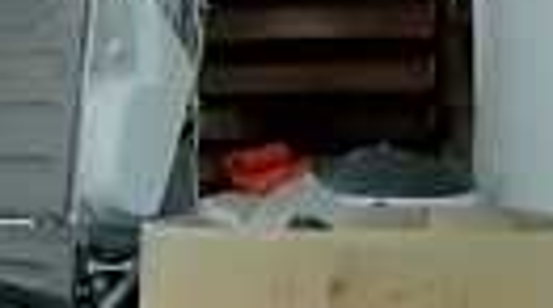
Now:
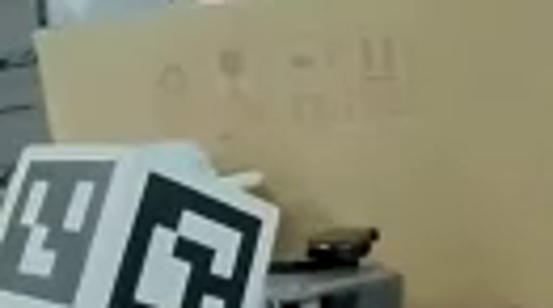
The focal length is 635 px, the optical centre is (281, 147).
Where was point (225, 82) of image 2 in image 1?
[327, 302]
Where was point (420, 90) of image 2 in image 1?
out of view
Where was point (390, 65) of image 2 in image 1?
out of view
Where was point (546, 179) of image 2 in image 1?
out of view
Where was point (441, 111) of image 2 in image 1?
out of view
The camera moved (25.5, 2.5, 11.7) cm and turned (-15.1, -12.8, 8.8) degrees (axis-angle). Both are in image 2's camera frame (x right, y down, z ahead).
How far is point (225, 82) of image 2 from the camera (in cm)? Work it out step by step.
Match in image 1: (327, 302)
Lens distortion: small
With the camera's turn undone = (327, 302) rotated by (15.1, 12.8, -8.8) degrees = (482, 115)
Shift in x = 482 − 225 = 257 px
Pixels from centre = 482 − 281 = 201 px
Depth = (focal length × move right − pixels from centre × move ahead) / shift = (635 × 25.5 − 201 × 11.7) / 257 = (16192.5 − 2351.7) / 257 = 13840.8 / 257 = 53.9 cm
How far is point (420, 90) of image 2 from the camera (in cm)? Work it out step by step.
Match in image 1: out of view, so can't triangulate
Estimated depth ≈ 46.9 cm
